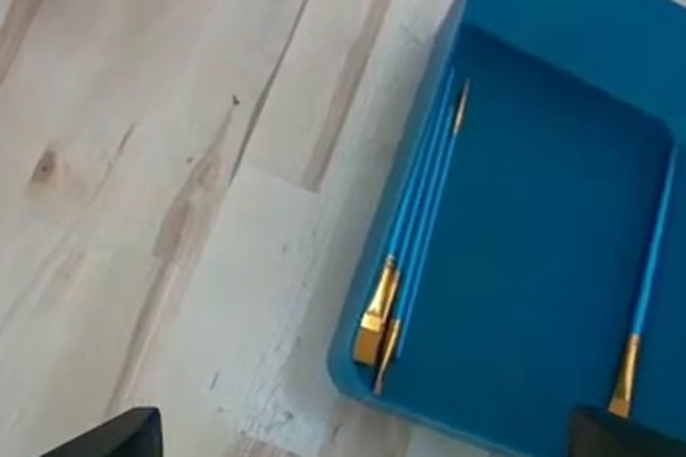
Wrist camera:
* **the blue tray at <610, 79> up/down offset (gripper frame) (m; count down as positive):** -0.062
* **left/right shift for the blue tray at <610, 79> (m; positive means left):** -0.170
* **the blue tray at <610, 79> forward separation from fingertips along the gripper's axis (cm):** 31.1
